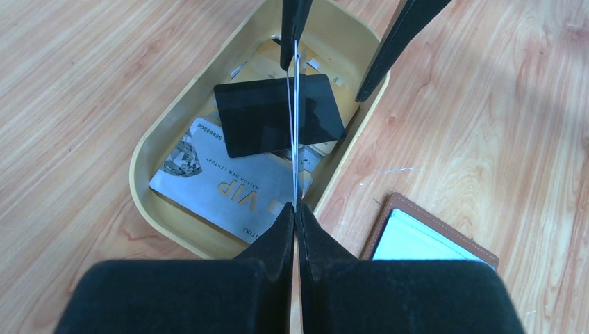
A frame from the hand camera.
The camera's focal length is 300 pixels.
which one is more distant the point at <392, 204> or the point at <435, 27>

The point at <435, 27>

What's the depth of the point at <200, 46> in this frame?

~22.7 centimeters

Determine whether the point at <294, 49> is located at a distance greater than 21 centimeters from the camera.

No

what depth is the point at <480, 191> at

~25.3 centimeters

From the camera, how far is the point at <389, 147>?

~24.3 centimeters

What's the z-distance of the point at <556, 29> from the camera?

~33.8 centimeters

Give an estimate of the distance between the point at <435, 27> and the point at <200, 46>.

~22.5 centimeters

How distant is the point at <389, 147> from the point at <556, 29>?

~27.7 centimeters

